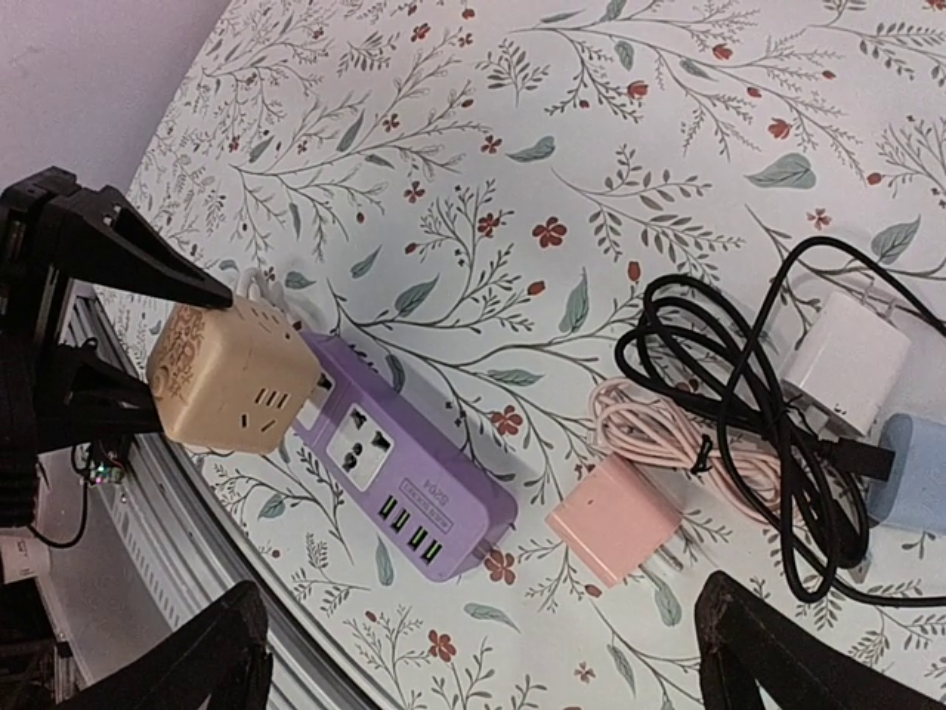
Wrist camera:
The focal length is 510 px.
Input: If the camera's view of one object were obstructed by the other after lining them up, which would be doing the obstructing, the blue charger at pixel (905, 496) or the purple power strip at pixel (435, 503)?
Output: The blue charger
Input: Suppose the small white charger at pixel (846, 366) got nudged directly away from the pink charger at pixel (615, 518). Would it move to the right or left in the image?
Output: Right
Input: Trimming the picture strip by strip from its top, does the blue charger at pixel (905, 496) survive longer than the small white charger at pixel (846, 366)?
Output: Yes
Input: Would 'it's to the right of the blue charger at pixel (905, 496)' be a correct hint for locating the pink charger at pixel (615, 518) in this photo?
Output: No
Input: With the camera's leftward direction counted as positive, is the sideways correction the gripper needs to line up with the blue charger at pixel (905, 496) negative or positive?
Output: Negative
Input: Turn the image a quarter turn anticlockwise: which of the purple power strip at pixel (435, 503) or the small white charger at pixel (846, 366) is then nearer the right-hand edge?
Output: The purple power strip
